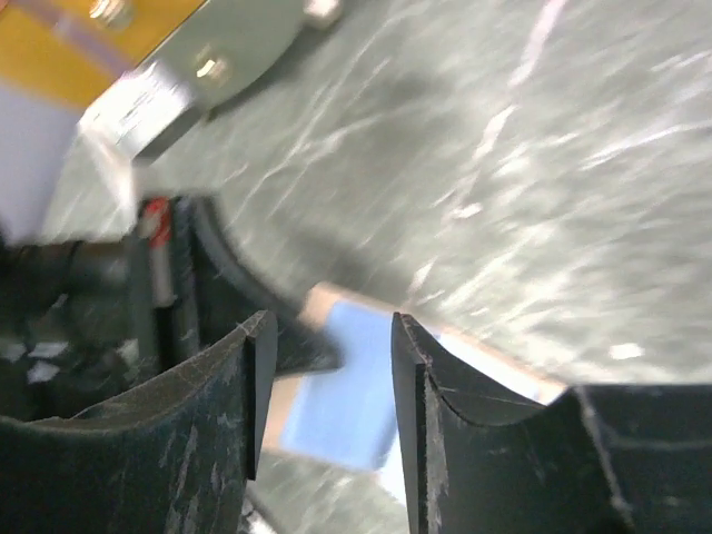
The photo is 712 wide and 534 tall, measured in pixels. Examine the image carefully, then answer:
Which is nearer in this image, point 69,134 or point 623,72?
point 623,72

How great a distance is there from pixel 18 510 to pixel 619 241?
26.2 cm

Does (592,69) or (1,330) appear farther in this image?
(592,69)

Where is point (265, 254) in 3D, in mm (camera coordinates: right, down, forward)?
(-71, -10, 376)

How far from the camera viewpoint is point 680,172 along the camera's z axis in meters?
0.233

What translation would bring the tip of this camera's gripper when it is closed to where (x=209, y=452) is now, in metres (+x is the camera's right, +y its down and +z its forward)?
(-0.018, 0.013, -0.068)

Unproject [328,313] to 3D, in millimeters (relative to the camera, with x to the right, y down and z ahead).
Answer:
(-16, 26, 276)

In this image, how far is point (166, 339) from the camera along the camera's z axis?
22.8 cm

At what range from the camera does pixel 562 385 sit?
24.9 centimetres

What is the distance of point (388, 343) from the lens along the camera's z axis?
28.3 centimetres

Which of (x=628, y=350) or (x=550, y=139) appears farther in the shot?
(x=550, y=139)

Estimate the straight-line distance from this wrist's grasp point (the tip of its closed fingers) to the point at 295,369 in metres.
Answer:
0.129

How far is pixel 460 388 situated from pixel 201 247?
180 millimetres

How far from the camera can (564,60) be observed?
269mm

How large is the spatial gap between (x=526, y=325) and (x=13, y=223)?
61.5 centimetres

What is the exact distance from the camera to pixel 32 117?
0.555 m

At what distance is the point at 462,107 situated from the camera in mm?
299

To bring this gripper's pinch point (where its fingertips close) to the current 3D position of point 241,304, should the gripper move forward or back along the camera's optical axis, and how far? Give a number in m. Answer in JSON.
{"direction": "forward", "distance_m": 0.102}

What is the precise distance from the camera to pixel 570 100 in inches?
10.42

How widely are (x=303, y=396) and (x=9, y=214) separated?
0.512 m

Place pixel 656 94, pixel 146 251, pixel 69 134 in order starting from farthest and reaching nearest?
pixel 69 134, pixel 656 94, pixel 146 251

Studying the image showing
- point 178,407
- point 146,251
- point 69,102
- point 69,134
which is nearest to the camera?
point 178,407

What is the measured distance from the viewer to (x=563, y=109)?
266mm

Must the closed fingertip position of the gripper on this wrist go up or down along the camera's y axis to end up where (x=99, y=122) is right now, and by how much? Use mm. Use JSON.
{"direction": "up", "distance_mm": 80}

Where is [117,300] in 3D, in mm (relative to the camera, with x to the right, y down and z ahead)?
(-114, 16, 229)

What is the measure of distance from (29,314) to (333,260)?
0.182m

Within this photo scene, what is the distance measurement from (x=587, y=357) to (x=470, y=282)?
0.243ft
